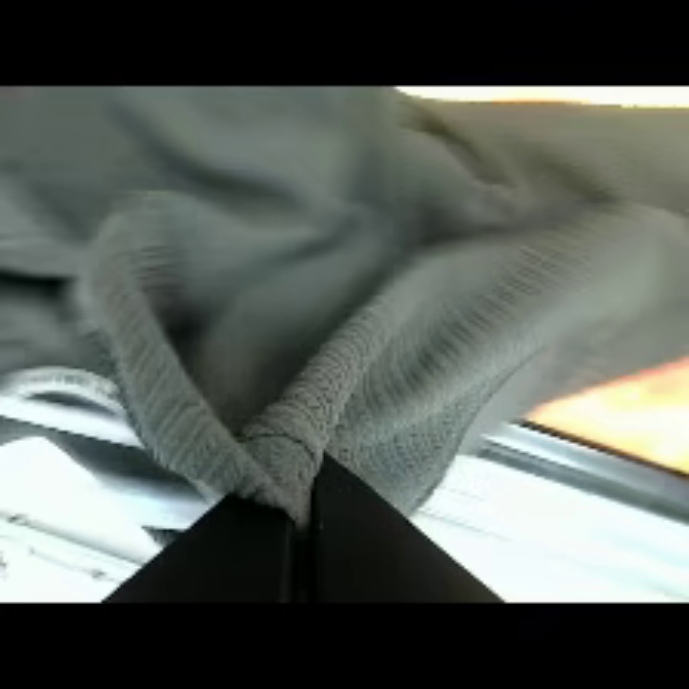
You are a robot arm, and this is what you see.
Input: I want the one farther from the camera, the spot at pixel x=109, y=582 or the spot at pixel x=493, y=484.
Output: the spot at pixel x=109, y=582
Input: dist the spot at pixel x=524, y=429 to the spot at pixel x=592, y=472? Roughly is fine. Say it as you would aloud.
Output: four centimetres
Input: what is distance of the spot at pixel x=533, y=490 to the camera
Roughly is fine. Say it as you would aloud.
Output: thirty-seven centimetres
Input: 19 centimetres — is the spot at pixel x=592, y=472 closer than that to the camera? Yes or no?
Output: no
